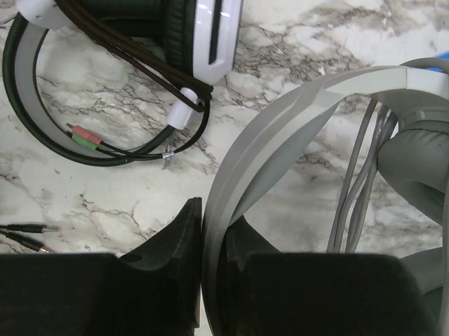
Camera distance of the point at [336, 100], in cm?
The point at [336, 100] sits about 10.4 cm away.
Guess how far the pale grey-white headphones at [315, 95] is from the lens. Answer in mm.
103 mm from the camera.
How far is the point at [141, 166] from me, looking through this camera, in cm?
About 27.9 cm.
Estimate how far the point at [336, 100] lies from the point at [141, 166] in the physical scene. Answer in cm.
roughly 21.7 cm
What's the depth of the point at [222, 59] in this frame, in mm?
Its depth is about 204 mm.
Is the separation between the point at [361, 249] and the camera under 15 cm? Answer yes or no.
No.
